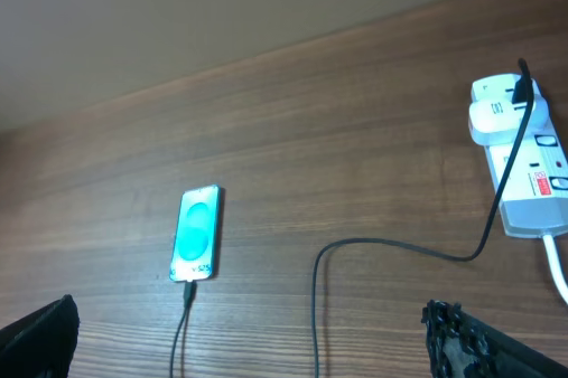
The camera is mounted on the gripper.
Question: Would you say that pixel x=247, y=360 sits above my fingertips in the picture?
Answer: No.

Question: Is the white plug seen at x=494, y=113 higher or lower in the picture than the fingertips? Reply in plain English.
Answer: The white plug seen at x=494, y=113 is higher in the picture.

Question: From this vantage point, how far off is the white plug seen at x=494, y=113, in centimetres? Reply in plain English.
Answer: That's 38 centimeters.

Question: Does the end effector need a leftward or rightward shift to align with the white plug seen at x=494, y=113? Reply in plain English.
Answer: Going by the photo, right.

